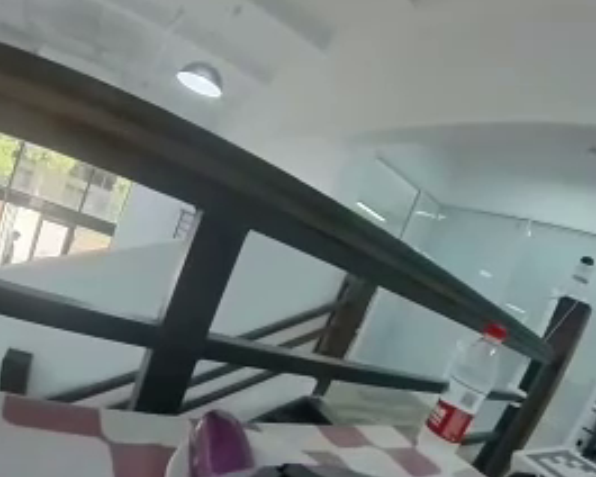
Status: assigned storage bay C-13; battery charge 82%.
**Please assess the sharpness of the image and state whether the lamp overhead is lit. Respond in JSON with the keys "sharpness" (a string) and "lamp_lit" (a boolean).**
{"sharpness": "soft, with little fine detail", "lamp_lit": true}

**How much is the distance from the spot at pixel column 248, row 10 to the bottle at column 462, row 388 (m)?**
4.74 meters

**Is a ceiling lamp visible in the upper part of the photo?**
Yes, a lit ceiling lamp is visible in the upper left part of the photo.

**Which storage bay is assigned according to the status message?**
The assigned storage bay is C-13.

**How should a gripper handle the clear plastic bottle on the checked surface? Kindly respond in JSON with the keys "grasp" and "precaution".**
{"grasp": "Close gently around the middle of the body while keeping it upright.", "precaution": "Limit the force, as thin plastic may deform under pressure."}

